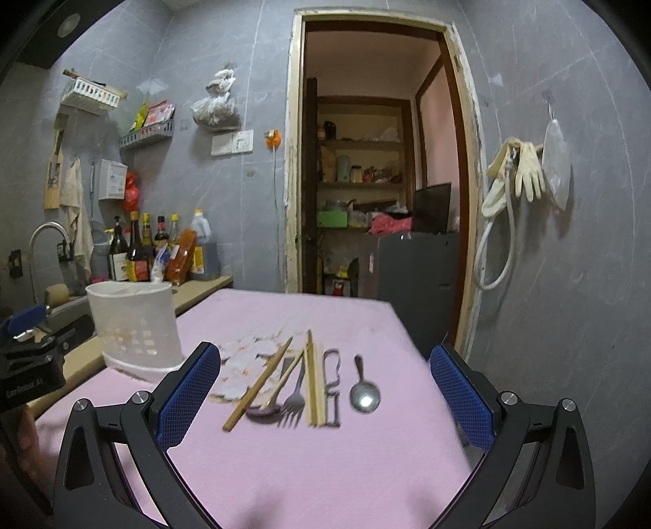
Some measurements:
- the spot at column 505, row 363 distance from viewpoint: 73.1cm.
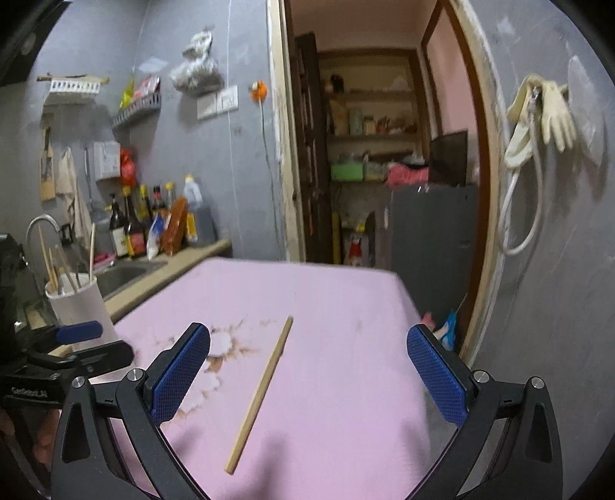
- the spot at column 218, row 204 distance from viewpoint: 79.2cm.
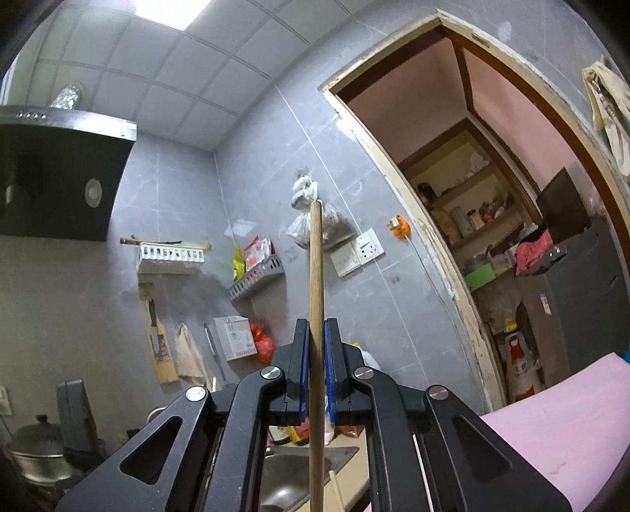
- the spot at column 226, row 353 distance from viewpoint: 80.4cm.
